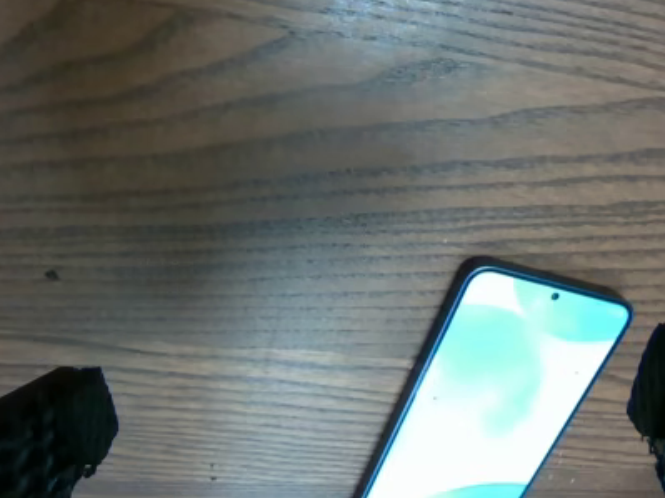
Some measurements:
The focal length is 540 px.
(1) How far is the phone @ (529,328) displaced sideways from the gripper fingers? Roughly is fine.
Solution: Right by 7 centimetres.
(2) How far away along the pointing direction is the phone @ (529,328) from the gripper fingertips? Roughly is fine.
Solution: ~10 centimetres.
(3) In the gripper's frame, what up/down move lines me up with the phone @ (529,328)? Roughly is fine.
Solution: Down by 6 centimetres.
